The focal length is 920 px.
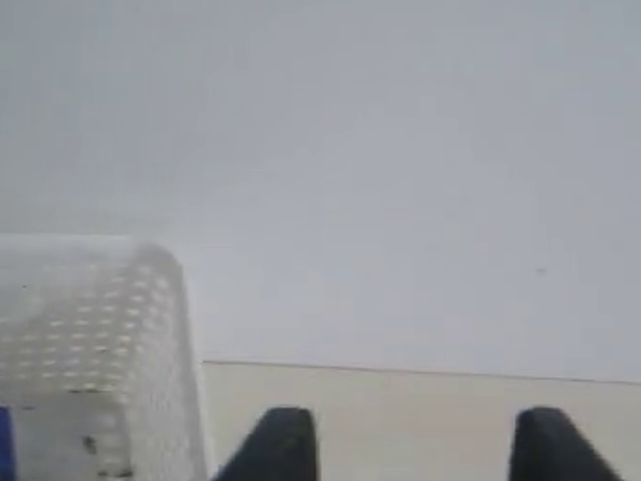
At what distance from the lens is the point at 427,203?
0.367 meters

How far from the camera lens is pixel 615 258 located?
0.404 metres

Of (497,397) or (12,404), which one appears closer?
(12,404)

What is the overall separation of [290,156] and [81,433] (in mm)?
146

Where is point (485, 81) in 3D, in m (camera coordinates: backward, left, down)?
(-0.319, -0.058, -0.056)

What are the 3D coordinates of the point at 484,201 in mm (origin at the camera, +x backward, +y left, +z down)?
(-369, -66, -16)

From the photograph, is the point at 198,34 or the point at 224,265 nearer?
the point at 198,34

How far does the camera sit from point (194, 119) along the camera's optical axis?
32.5 centimetres

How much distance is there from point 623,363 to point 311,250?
192mm

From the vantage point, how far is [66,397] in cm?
39.9

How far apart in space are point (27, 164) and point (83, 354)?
3.48 inches

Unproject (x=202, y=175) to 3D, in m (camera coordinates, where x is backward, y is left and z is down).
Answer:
(-0.346, 0.043, -0.024)

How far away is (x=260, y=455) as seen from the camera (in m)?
0.102

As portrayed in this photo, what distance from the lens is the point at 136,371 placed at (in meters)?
0.383

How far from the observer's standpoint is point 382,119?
1.084 feet

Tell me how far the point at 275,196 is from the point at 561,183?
0.114 m

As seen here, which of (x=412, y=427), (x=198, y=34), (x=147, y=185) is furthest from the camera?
(x=412, y=427)

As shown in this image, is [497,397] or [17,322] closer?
[17,322]

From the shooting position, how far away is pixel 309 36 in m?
0.299

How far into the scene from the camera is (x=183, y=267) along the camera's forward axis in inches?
13.63

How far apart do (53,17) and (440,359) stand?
250mm

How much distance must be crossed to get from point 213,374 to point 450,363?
0.115 meters

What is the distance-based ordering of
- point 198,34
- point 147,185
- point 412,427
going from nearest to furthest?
point 198,34 → point 147,185 → point 412,427
